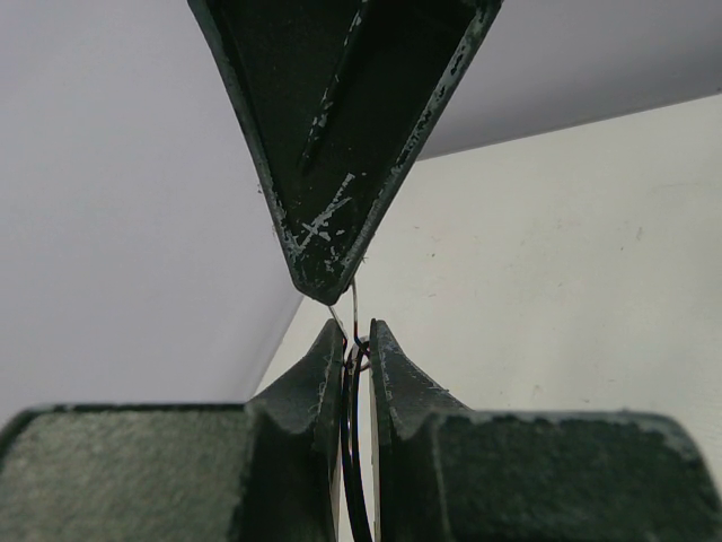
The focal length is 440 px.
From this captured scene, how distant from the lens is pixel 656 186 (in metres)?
0.505

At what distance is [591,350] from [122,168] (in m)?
0.658

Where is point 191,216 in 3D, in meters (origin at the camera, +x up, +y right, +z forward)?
(0.096, -0.275, 0.713)

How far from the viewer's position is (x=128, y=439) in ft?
0.108

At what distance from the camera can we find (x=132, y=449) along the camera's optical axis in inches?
1.28

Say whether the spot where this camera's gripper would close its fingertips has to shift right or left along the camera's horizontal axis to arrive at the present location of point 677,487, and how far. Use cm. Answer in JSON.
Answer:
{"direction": "right", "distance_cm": 2.2}

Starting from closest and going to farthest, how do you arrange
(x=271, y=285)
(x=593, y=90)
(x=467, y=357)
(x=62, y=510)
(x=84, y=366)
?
(x=62, y=510), (x=467, y=357), (x=84, y=366), (x=593, y=90), (x=271, y=285)

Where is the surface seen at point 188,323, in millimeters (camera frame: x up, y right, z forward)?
(-77, -277, 708)

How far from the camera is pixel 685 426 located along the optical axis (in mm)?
367

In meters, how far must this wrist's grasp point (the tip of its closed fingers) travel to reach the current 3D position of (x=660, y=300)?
0.410

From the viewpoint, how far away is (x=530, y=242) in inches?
22.50

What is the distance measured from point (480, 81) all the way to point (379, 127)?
2.295 ft

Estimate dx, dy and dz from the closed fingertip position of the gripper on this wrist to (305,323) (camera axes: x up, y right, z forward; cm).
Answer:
(-6.6, -9.9, 63.0)

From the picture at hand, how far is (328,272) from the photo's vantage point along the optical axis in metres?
0.119

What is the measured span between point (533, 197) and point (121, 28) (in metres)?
0.642

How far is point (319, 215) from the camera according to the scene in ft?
0.374

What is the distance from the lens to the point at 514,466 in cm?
3.2

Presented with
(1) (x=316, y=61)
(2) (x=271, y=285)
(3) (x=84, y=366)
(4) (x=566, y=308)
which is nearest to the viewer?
(1) (x=316, y=61)

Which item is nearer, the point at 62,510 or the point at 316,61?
the point at 62,510

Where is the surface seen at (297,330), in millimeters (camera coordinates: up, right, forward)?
(-97, -113, 783)

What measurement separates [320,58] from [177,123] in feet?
2.258

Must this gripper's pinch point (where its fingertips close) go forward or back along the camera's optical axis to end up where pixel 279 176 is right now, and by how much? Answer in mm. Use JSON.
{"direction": "back", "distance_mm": 38}

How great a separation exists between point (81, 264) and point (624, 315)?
0.675 m

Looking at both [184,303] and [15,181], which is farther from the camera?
[184,303]

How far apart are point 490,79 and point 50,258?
2.280 feet

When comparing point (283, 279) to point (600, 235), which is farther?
point (283, 279)

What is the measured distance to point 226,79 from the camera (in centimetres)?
10.1
